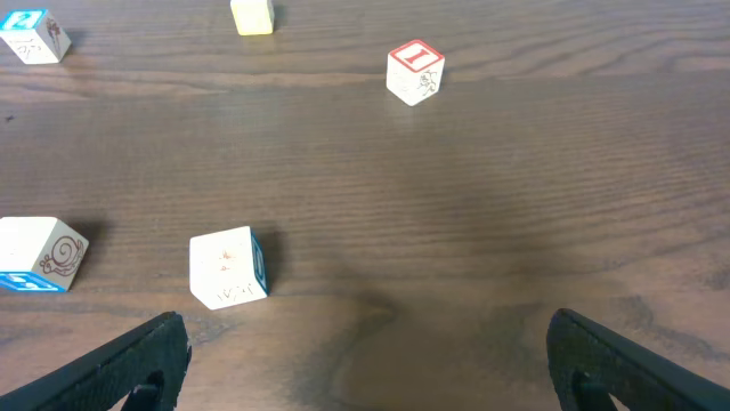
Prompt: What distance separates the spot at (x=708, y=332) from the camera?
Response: 0.185 m.

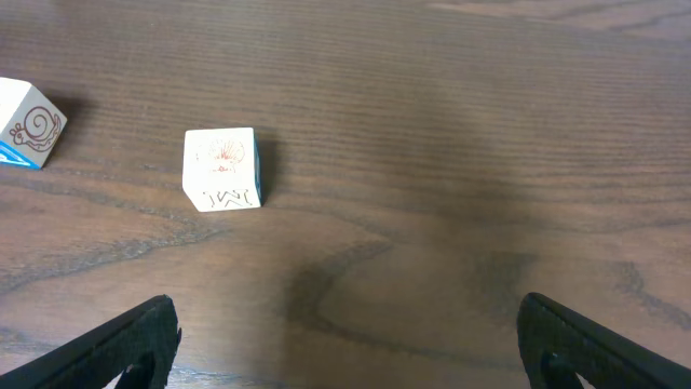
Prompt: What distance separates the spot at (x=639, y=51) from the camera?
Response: 0.255 m.

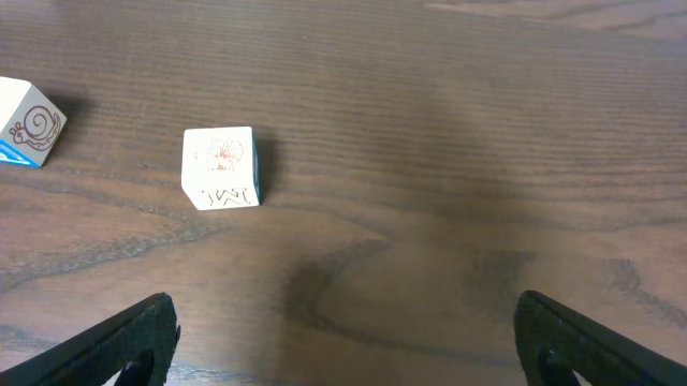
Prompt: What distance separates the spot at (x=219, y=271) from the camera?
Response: 0.161 m.

